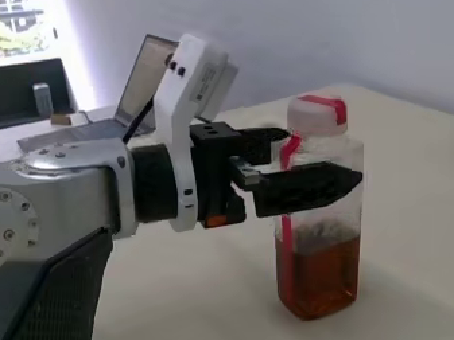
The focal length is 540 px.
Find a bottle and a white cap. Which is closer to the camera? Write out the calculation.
Bottle: pixel (317, 242), depth: about 35.2 cm
White cap: pixel (314, 114), depth: about 31.4 cm
Comparison: 31.4 < 35.2
Answer: white cap
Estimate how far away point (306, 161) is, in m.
0.317
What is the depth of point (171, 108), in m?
0.295
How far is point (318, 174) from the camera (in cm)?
31.2
